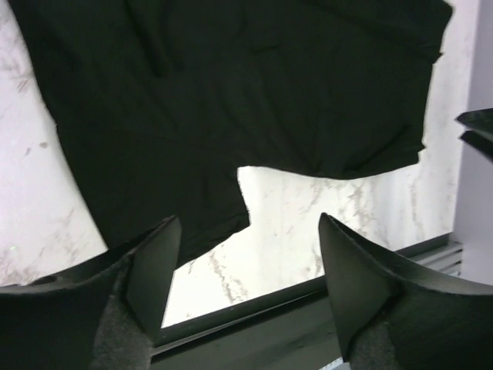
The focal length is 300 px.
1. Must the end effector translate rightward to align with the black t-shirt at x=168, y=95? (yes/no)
No
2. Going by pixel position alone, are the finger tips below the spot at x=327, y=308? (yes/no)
No
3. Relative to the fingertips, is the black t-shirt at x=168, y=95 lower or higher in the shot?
Higher
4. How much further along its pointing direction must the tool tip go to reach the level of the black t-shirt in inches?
6.2 inches
